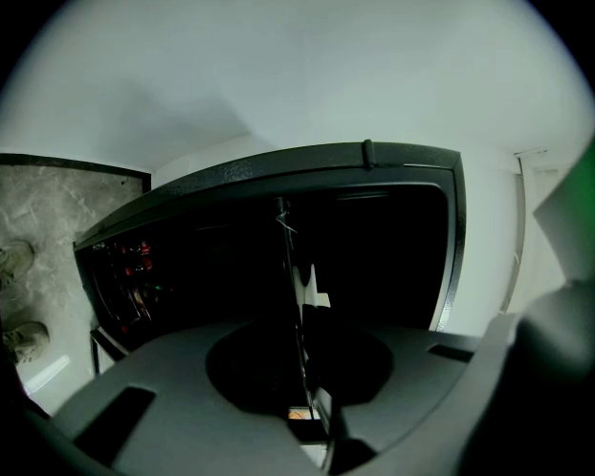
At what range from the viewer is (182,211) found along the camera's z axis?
115 mm

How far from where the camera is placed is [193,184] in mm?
104

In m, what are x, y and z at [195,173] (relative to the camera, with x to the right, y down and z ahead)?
(-0.087, -0.055, 0.102)

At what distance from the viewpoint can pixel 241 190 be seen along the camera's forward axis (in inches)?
4.03

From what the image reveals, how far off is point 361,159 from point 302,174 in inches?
1.75

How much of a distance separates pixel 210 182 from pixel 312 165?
81 millimetres

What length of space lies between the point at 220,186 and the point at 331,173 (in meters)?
0.09

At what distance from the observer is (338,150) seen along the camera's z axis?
9.3cm

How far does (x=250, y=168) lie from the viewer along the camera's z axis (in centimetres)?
9.9

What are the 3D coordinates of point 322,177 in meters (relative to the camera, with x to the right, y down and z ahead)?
(0.018, -0.043, 0.097)

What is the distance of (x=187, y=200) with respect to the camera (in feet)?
0.35

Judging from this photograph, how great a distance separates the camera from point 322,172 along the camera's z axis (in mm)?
97

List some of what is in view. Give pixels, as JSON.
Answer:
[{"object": "thin black wall", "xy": [296, 278]}]

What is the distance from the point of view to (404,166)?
0.09 meters
